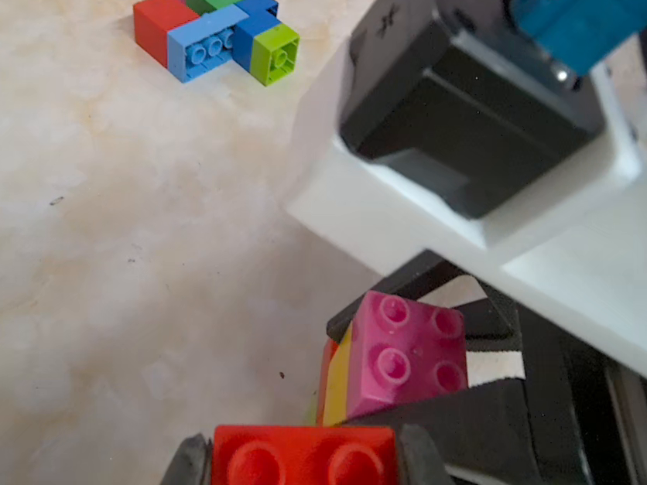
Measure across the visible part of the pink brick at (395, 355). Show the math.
Real size ≈ 3.3 cm
Edge pixels: (351, 354), (465, 358)
Size in the image = √((465 - 351)² + (358 - 354)²) = 114 px
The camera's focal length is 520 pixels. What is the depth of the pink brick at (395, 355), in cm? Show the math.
Depth = focal length × real size / size in the image = 520 × 3.3 / 114 = 15.1 cm
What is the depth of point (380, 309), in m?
0.155
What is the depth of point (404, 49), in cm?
6.8
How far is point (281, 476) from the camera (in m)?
0.077
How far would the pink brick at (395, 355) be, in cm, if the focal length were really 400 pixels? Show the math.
Depth = focal length × real size / size in the image = 400 × 3.3 / 114 = 11.6 cm
